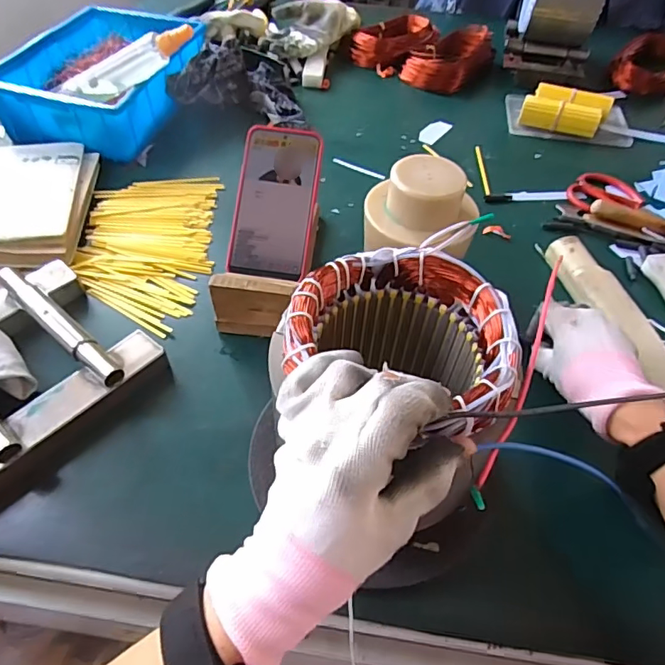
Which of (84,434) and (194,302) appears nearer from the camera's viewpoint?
(84,434)

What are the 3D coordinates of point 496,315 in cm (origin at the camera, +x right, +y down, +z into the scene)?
(9.9, -1.0, 30.6)

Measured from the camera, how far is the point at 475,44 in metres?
0.845

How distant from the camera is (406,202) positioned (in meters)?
0.475

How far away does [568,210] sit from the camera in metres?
0.645

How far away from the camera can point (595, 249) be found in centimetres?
60.8

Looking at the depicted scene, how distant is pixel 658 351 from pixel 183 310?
0.458 m

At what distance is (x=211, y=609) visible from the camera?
241 millimetres

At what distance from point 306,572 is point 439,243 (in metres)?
0.209

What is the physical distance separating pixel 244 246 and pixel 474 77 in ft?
1.961

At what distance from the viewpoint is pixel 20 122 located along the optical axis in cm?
66.3

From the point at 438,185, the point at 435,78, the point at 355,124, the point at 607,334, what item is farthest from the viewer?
the point at 435,78

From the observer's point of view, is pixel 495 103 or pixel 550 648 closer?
pixel 550 648

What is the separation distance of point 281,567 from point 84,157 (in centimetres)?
60.4

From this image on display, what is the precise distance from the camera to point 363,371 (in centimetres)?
25.5

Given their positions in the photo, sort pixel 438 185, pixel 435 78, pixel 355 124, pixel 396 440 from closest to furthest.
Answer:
pixel 396 440 < pixel 438 185 < pixel 355 124 < pixel 435 78

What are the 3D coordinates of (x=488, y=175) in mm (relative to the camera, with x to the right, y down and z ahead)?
(212, -213, 694)

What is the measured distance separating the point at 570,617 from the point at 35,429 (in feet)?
1.511

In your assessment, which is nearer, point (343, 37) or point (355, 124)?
point (355, 124)

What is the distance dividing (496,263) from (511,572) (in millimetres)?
318

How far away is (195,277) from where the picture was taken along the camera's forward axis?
0.551m

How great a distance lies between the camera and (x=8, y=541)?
38.3 centimetres

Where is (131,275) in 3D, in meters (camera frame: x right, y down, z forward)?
(-0.215, -0.061, 0.547)
